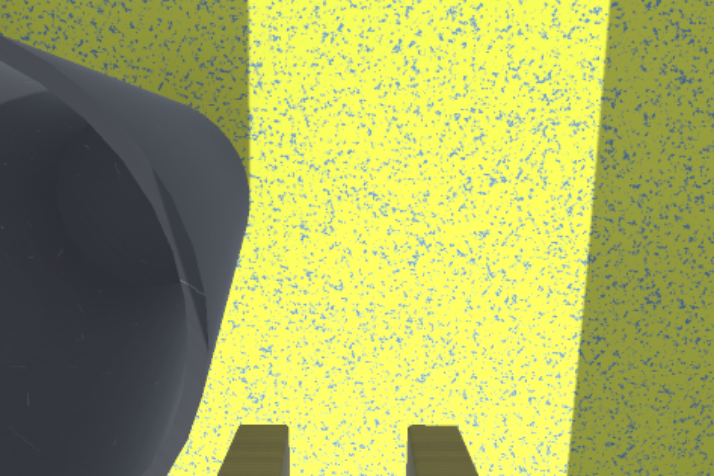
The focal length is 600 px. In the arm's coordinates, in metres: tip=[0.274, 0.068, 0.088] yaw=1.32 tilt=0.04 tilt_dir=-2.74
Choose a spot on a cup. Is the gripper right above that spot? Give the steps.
Cup: pixel (30, 293)
Spot straight below the gripper: (356, 276)
Error right in the image ≈ -0.087 m
Error up in the image ≈ 0.005 m (as if seen from straight overhead; perspective puts the point's pixel below the landing spot)
Image right, in the arm's axes = (cos(yaw), sin(yaw)) = (cos(1.32), sin(1.32)) = (0.248, 0.969)
Image up, in the arm's axes = (-sin(yaw), cos(yaw)) = (-0.969, 0.248)
Move = error right × image right + error up × image up = -0.087 × (0.248, 0.969) + 0.005 × (-0.969, 0.248) = (-0.026, -0.083) m
Goal = tip + move = (0.274, 0.068) + (-0.026, -0.083) = (0.248, -0.015) m
Distance to move = √((-0.026)² + (-0.083)²) = 0.087 m
Lined up (within 0.02 m)? 0.087 ≥ 0.02, so no
